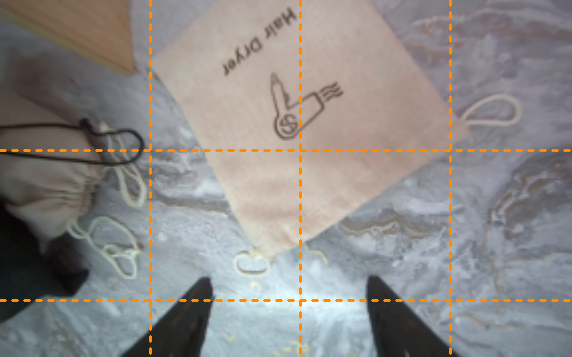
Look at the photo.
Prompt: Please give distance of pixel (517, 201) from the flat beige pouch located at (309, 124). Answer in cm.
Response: 18.1cm

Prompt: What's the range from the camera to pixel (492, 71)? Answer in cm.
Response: I'd estimate 16.5cm.

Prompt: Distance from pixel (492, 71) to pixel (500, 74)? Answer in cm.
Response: 0.6cm or so.

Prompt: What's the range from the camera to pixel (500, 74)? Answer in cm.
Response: Looks like 16.4cm.

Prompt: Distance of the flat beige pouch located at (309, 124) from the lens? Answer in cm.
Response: That's 19.6cm.

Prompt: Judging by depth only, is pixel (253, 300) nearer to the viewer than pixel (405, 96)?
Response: No.

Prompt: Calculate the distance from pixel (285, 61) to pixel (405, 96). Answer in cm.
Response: About 11.5cm apart.

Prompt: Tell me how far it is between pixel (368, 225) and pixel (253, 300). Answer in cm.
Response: Roughly 13.8cm.

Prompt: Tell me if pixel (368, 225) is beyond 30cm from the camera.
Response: No.

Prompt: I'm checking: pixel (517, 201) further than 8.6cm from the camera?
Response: Yes.

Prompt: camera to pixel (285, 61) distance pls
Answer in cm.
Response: Roughly 20.0cm.

